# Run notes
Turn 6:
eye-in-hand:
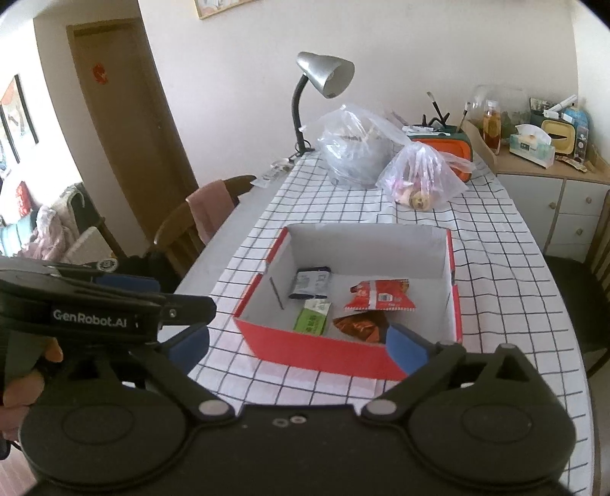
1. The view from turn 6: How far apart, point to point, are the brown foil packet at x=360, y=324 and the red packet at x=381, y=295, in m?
Roughly 0.056 m.
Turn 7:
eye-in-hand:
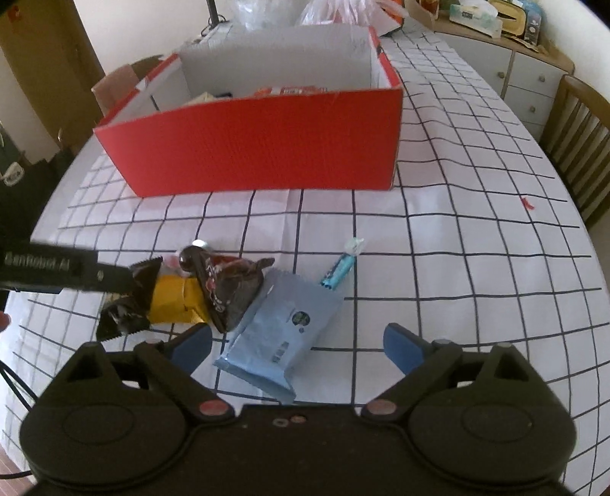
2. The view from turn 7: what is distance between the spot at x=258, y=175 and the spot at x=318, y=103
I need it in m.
Roughly 0.095 m.
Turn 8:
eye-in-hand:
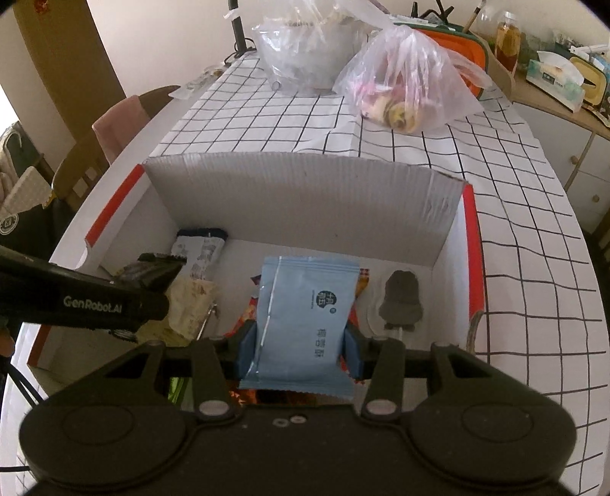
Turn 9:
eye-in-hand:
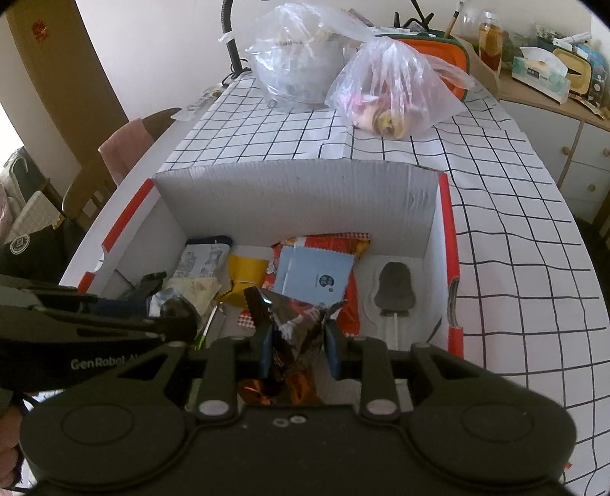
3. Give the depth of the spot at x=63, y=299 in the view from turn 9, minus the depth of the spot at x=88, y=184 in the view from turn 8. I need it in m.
-0.436 m.
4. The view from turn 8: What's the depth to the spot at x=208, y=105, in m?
Roughly 0.487 m.
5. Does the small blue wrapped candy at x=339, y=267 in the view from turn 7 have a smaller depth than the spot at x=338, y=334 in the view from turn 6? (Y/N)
Y.
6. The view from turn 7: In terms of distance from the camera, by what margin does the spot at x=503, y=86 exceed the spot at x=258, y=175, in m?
Roughly 0.355 m.
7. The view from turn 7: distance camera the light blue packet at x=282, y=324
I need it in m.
Roughly 0.177 m.
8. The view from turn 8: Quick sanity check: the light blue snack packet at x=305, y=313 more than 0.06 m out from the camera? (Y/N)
Y.
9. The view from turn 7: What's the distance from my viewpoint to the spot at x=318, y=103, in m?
Roughly 0.169 m.
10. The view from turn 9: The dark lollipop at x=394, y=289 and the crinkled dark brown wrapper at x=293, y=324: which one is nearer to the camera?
The crinkled dark brown wrapper.
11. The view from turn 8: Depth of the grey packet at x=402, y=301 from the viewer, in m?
Roughly 0.223 m.
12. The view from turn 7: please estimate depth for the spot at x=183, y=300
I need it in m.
Roughly 0.191 m.
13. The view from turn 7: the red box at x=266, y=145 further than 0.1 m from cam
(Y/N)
Y.
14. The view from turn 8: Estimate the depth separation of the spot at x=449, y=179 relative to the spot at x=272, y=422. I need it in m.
Roughly 0.109 m.
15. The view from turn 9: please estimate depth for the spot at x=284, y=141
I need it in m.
Roughly 0.437 m.
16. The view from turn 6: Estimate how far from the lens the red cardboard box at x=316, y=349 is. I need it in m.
Roughly 0.323 m.
